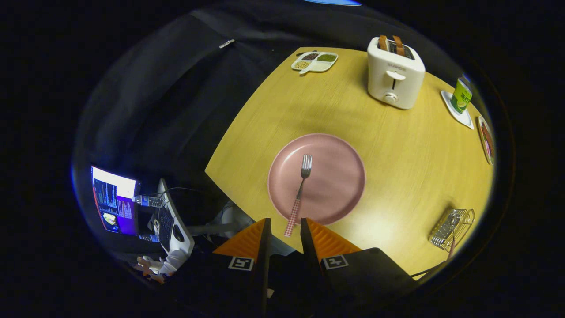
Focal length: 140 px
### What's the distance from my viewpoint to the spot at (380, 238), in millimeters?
~205 millimeters

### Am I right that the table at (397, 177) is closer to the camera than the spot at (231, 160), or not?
yes

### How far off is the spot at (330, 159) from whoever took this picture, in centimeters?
~30.0 centimeters

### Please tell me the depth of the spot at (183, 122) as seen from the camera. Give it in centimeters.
~62.1 centimeters

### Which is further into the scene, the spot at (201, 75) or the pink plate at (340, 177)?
the spot at (201, 75)

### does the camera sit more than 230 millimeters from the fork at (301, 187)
yes

